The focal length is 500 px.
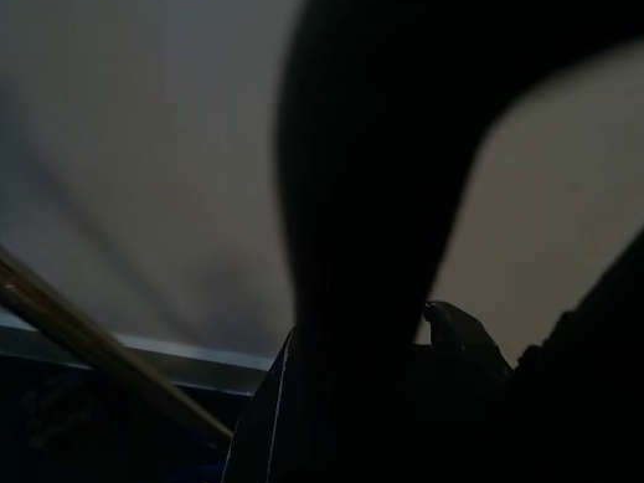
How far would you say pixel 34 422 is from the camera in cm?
64.9

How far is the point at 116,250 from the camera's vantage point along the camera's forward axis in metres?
0.552

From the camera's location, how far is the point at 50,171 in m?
0.461

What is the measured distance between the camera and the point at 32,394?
66.7cm

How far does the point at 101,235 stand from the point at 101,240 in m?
0.011

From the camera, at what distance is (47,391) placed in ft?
2.196

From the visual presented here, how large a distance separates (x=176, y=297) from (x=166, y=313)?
5.2 cm

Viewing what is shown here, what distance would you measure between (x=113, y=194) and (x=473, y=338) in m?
0.441

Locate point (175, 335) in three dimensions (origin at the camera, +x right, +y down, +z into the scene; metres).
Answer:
(-0.206, 0.132, 0.713)

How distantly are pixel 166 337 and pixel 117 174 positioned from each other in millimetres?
340

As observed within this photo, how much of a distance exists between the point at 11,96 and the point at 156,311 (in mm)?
338

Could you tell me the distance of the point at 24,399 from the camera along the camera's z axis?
665 mm

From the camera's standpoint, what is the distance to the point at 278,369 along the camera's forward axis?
9.0 centimetres

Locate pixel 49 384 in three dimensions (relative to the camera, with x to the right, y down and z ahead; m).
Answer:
(-0.361, 0.188, 0.674)

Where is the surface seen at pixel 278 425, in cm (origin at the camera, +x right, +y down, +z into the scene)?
(-0.6, 2.7, 7.4)

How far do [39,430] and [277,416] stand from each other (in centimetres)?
69.9

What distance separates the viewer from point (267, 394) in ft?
0.268

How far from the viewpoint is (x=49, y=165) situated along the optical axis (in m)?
0.453
